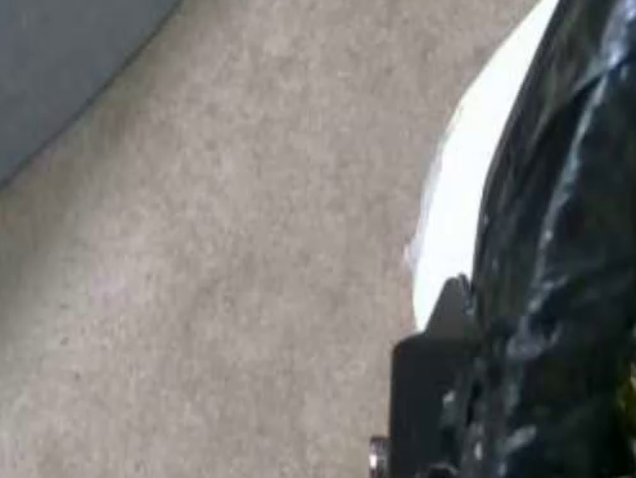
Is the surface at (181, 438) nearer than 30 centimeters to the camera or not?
nope

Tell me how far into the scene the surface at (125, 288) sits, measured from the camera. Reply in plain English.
45.9 centimeters, roughly.

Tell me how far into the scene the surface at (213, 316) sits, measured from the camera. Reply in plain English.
It's 43.1 centimeters away.

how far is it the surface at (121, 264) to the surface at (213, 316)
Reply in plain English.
It's about 8.2 centimeters.

